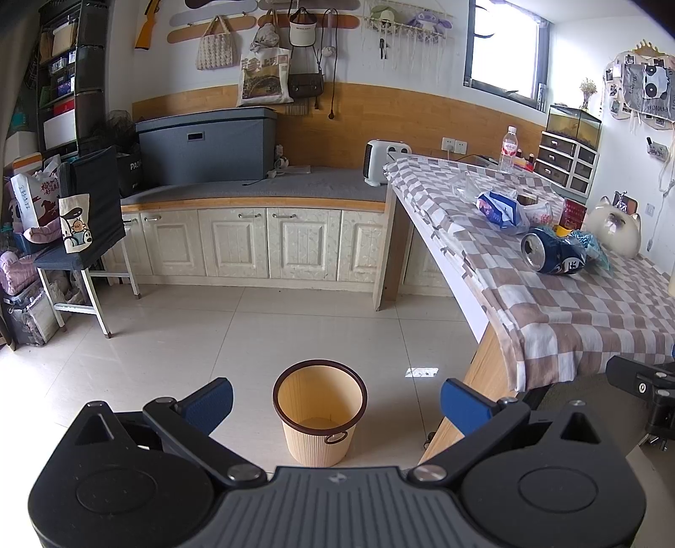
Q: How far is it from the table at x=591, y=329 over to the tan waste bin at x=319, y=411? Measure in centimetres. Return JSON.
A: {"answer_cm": 86.8}
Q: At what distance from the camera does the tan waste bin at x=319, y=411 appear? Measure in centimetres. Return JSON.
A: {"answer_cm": 100.2}
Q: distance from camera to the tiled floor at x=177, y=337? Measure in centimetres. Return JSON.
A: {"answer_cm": 129.6}
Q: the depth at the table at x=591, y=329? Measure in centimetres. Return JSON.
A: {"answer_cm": 27.2}
